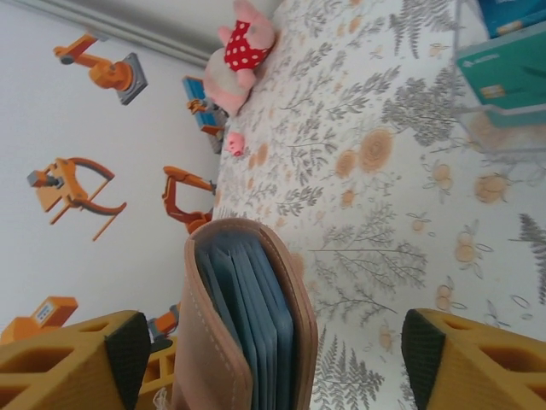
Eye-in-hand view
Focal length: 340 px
Could you work out the full three-part move from my fingertips to the card holder at pixel (215, 379) in m? Left 0.015 meters, down 0.002 meters and back 0.015 meters.
